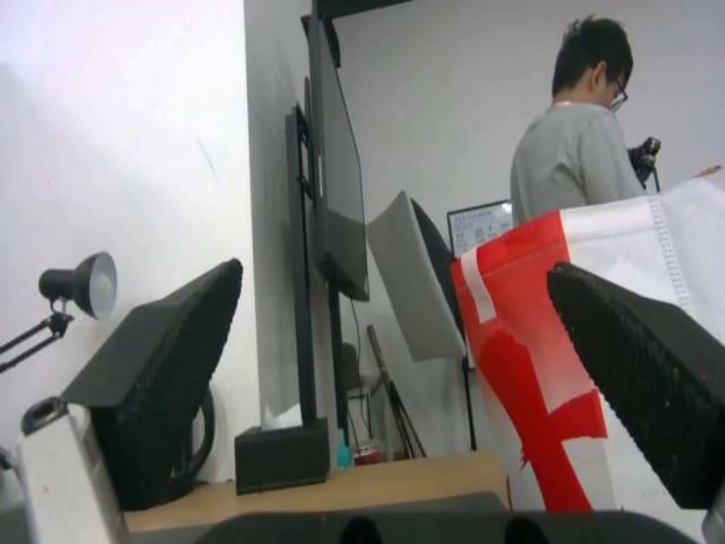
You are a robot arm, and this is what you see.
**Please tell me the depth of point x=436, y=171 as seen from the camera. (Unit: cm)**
Depth: 305.5 cm.

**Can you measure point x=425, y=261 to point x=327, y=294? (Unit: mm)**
It comes to 497 mm.

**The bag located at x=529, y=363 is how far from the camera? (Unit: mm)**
342 mm from the camera.

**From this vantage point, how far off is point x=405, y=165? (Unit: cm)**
It's roughly 311.1 cm from the lens.

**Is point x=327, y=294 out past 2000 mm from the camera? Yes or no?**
no

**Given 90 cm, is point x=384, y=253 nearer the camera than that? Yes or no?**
no

